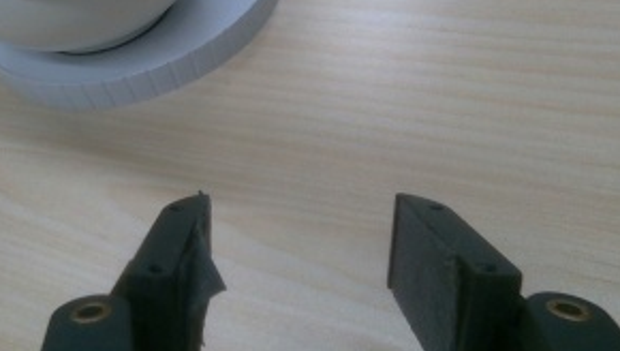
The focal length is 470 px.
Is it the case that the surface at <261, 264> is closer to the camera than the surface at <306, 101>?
yes
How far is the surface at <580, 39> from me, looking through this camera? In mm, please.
roughly 212 millimetres
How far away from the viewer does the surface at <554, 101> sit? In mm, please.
roughly 194 millimetres
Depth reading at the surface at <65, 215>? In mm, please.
roughly 177 millimetres
